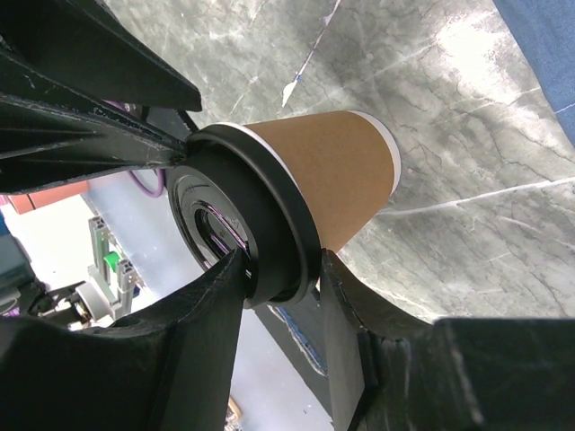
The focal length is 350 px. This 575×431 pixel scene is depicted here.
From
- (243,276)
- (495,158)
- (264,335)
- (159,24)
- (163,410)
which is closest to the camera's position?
(163,410)

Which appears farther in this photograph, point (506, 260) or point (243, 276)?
point (506, 260)

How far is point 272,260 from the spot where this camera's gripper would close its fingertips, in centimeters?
1.7

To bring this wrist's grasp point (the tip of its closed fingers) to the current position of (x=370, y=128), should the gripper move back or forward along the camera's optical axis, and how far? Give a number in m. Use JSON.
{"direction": "forward", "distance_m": 0.038}

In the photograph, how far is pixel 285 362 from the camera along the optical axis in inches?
16.08

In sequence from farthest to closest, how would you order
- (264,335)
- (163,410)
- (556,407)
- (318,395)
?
1. (264,335)
2. (318,395)
3. (163,410)
4. (556,407)

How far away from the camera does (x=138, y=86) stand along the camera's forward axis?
163mm

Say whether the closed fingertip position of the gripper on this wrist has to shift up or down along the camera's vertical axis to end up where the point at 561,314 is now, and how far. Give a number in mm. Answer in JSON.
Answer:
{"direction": "down", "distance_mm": 31}

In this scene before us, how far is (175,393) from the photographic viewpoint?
65 millimetres

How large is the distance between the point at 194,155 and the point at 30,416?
12.3cm

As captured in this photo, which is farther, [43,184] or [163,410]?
[43,184]

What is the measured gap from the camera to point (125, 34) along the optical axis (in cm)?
14.4

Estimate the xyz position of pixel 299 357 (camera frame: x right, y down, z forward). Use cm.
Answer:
(0.6, 15.3, 37.3)

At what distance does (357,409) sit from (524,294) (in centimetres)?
15.5

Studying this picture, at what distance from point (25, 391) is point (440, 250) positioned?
20.4cm

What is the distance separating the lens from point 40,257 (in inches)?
73.45

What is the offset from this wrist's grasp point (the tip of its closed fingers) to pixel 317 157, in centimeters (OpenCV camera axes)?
(1.5, -4.2, 0.0)

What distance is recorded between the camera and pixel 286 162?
136 millimetres

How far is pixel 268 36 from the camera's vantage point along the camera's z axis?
23.1 centimetres

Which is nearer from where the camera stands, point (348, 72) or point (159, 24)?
point (348, 72)

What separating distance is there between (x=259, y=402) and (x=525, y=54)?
0.55 meters

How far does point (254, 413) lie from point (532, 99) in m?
0.59

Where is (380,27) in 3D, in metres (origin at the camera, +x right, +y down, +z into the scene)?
(0.043, -0.094, 0.176)

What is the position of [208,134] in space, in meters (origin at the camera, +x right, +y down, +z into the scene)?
(-0.035, -0.032, 0.144)

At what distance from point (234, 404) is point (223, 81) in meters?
0.57

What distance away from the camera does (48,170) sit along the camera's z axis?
148 millimetres

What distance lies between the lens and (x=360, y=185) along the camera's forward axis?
0.538ft
